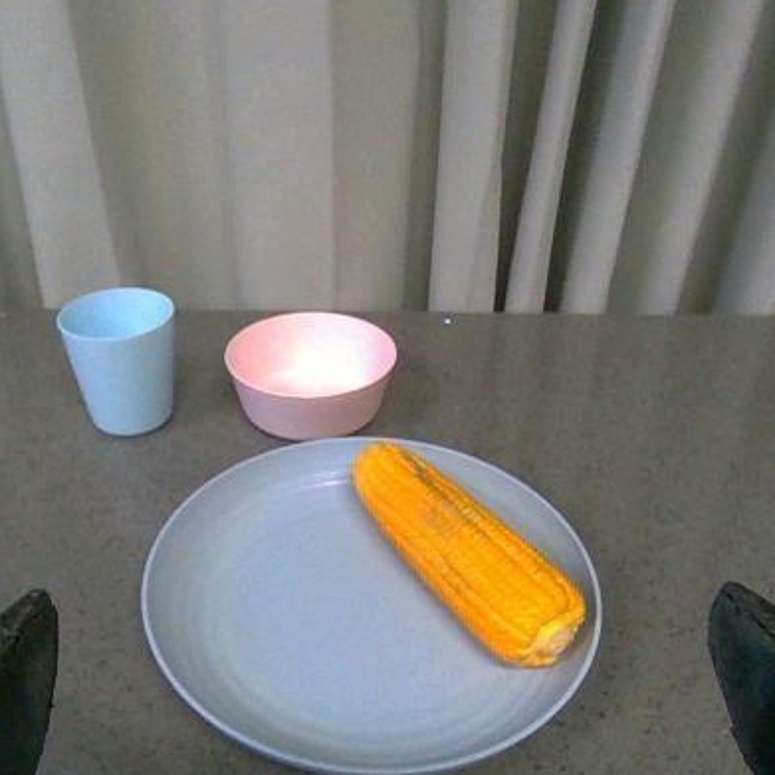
### Say whether the arm needs to shift left or right to align with the plate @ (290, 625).
Left.

### How far forward along the tool axis does the plate sit relative to the gripper's fingertips?
220 mm.

### To point directly at the plate, which way does the arm need to shift in the wrist camera view, upward or downward?
Down.

